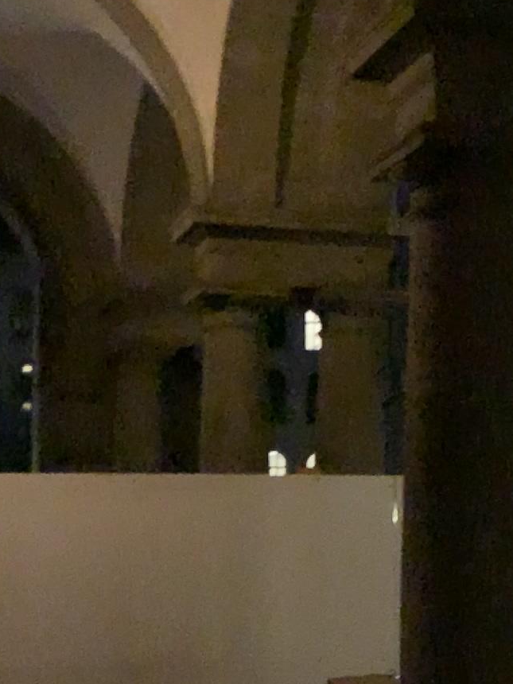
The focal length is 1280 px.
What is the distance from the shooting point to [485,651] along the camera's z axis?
3861 mm

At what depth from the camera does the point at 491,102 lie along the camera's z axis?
13.5 feet

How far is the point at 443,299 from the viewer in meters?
4.04

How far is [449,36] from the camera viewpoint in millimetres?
4067

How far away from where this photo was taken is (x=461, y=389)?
3.99 meters

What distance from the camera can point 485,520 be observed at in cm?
391

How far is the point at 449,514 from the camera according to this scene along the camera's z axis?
3945 mm
